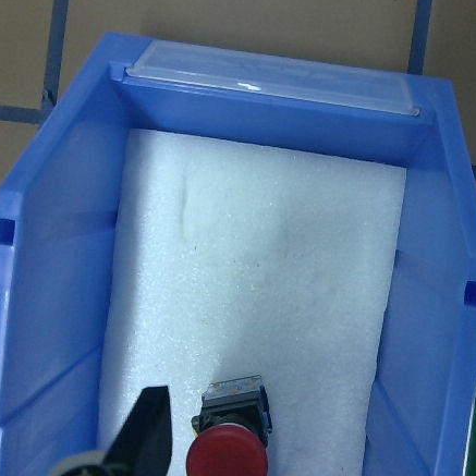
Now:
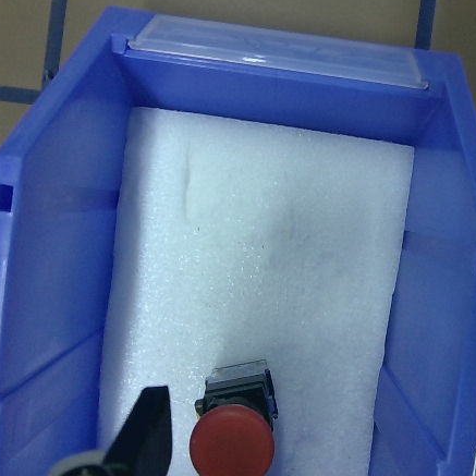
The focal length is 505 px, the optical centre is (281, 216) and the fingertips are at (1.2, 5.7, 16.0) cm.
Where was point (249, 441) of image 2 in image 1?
[243, 459]
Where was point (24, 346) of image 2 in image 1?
[26, 371]
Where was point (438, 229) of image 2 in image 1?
[427, 252]
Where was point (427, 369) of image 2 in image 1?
[416, 390]
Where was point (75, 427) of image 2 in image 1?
[76, 441]
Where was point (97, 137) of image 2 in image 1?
[96, 163]
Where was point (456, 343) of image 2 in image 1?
[443, 368]
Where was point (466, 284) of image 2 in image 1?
[453, 311]
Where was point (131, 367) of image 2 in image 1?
[129, 382]
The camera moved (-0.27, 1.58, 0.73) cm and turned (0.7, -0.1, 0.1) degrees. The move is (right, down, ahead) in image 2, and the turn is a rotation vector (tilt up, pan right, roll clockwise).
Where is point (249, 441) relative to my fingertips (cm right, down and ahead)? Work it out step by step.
Same point in image 1: (243, 459)
Lens distortion: small
Without the rotation = (243, 459) rotated by (-0.7, 0.1, -0.1) degrees = (244, 467)
Parallax in y = 467 - 441 = 26 px
Pixels from centre = 467 - 216 = 251 px
Depth = (focal length × move down - pixels from centre × move ahead) / parallax = (505 × 1.58 - 251 × 0.73) / 26 = (797.9 - 183.23) / 26 = 614.67 / 26 = 23.6 cm
Right of the camera = (x - centre x) × depth / focal length = (249 - 281) × 23.6 / 505 = -1.5 cm
Down from the camera = (y - centre y) × depth / focal length = (441 - 216) × 23.6 / 505 = 10.5 cm
From the fingertips = (right, down, depth) - fingertips = (-1.5, 10.5, 23.6) - (1.2, 5.7, 16.0) = (-2.7, 4.8, 7.6) cm
Would closing now pinch that exact spot? no
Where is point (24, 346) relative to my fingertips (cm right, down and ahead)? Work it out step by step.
Same point in image 1: (26, 371)
Lens distortion: small
Without the rotation = (26, 371) rotated by (-0.7, 0.1, -0.1) degrees = (26, 378)
Parallax in y = 378 - 346 = 32 px
Pixels from centre = 378 - 216 = 162 px
Depth = (focal length × move down - pixels from centre × move ahead) / parallax = (505 × 1.58 - 162 × 0.73) / 32 = (797.9 - 118.26) / 32 = 679.64 / 32 = 21.2 cm
Right of the camera = (x - centre x) × depth / focal length = (24 - 281) × 21.2 / 505 = -10.8 cm
Down from the camera = (y - centre y) × depth / focal length = (346 - 216) × 21.2 / 505 = 5.5 cm
From the fingertips = (right, down, depth) - fingertips = (-10.8, 5.5, 21.2) - (1.2, 5.7, 16.0) = (-12.0, -0.2, 5.2) cm
Would closing now pinch that exact spot? no
